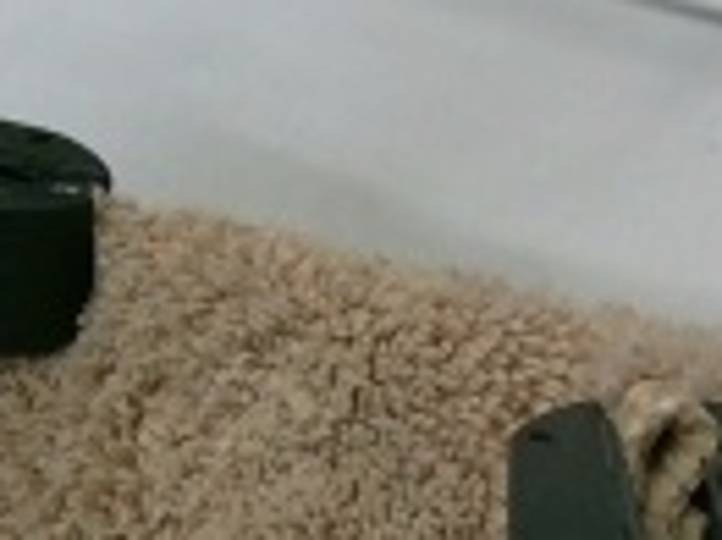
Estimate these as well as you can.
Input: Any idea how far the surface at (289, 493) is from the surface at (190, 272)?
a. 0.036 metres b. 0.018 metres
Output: a.
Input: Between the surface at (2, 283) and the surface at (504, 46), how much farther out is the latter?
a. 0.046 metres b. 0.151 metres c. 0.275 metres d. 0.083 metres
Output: d.
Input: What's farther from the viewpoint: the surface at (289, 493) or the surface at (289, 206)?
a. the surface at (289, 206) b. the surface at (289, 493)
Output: a.
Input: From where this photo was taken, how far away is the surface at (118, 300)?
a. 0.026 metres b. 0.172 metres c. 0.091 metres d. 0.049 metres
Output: b.
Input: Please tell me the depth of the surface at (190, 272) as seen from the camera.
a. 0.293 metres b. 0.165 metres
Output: b.
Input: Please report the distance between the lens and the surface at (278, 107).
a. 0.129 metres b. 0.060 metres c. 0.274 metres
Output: c.
